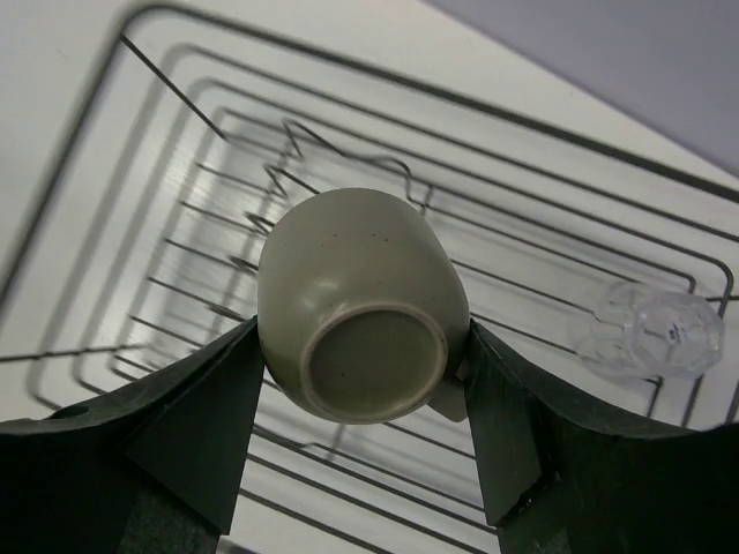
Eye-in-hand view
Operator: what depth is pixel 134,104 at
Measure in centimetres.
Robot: 36.4 cm.
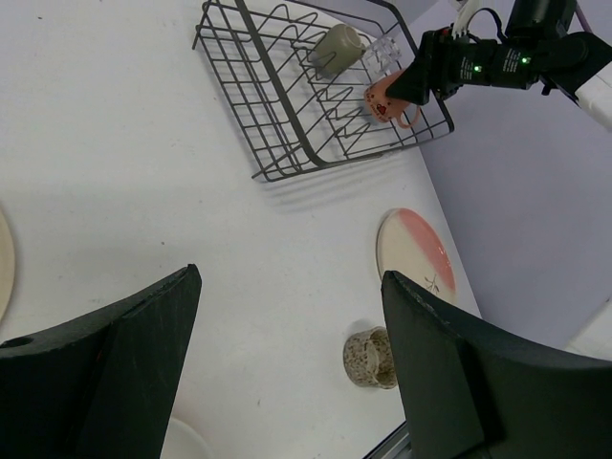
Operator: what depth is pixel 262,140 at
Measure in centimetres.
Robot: 48.0 cm.
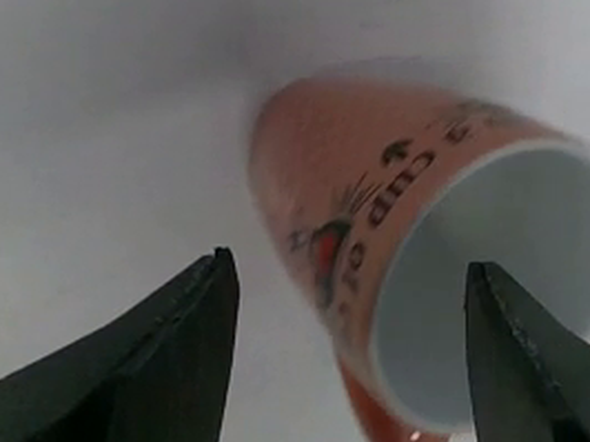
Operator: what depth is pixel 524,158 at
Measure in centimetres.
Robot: 17.7 cm.
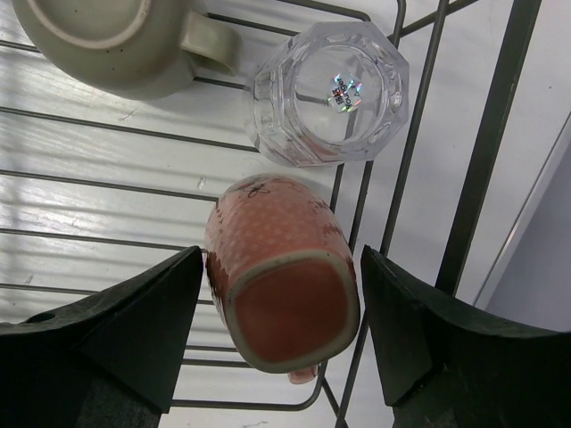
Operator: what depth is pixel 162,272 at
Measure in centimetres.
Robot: 11.2 cm.
